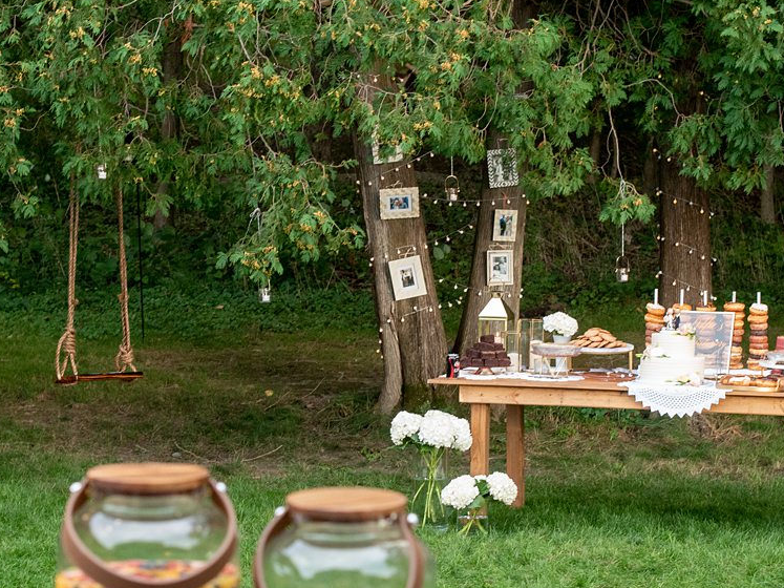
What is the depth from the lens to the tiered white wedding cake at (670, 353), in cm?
821.1
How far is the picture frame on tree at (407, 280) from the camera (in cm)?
1093.0
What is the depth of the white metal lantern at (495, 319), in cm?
887.5
